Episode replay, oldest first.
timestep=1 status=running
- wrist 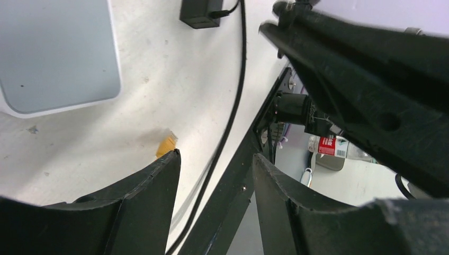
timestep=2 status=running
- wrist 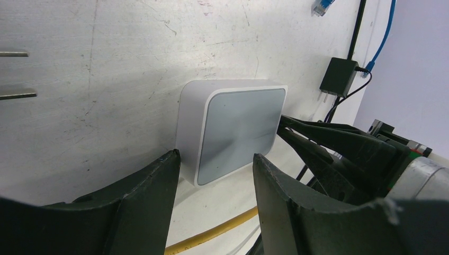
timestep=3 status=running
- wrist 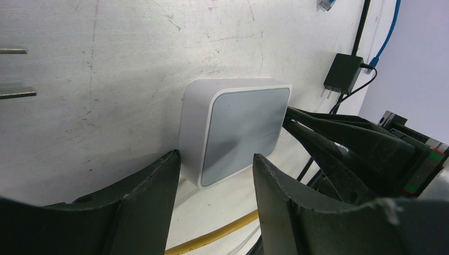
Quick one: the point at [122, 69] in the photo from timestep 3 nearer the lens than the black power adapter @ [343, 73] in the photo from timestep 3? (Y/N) Y
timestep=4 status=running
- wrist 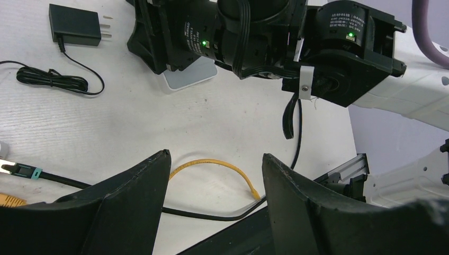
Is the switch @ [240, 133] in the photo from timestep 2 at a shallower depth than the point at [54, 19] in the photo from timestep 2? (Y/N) N
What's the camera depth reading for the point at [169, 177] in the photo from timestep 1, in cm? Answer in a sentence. Relative to the camera, the point at [169, 177] in the photo from timestep 1 sits at a depth of 12.4 cm.
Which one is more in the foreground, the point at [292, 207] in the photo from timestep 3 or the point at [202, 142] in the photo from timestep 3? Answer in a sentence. Of the point at [292, 207] in the photo from timestep 3 and the point at [202, 142] in the photo from timestep 3, the shallower in depth is the point at [292, 207] in the photo from timestep 3.
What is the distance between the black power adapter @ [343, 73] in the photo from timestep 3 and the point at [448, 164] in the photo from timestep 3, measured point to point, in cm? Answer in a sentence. The black power adapter @ [343, 73] in the photo from timestep 3 and the point at [448, 164] in the photo from timestep 3 sit about 21.0 cm from each other.
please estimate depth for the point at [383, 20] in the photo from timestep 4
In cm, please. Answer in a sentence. The camera is separated from the point at [383, 20] in the photo from timestep 4 by 18.9 cm.
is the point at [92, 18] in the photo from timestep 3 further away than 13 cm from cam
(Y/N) N
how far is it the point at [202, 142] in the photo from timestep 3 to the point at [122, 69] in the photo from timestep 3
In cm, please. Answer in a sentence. The actual distance between the point at [202, 142] in the photo from timestep 3 and the point at [122, 69] in the photo from timestep 3 is close to 5.8 cm.
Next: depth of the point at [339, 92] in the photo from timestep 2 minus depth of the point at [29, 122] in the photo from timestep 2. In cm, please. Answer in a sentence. With the point at [29, 122] in the photo from timestep 2 set to zero depth, the point at [339, 92] in the photo from timestep 2 sits at 23.3 cm.
